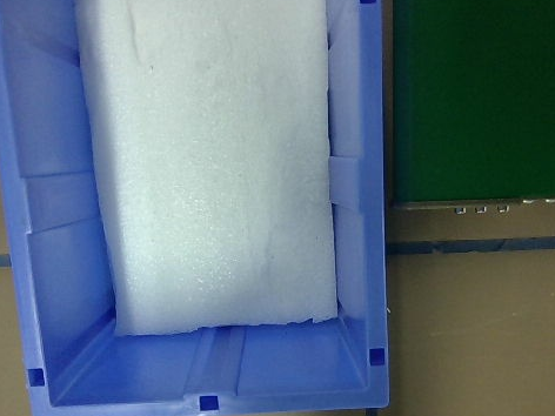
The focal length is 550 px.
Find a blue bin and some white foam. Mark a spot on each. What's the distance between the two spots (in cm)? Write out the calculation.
Blue bin: at (87, 375), depth ≈ 35.6 cm
White foam: at (205, 64), depth ≈ 38.0 cm
Gap across the image ≈ 22.4 cm
Depth gap = 38.0 - 35.6 = 2.4 cm
Total distance = √(gap across the image² + depth gap²) = √(22.4² + 2.4²) = 22.5 cm
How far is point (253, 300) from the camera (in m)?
0.412
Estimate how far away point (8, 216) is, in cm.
30.6
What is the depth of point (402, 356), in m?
0.453
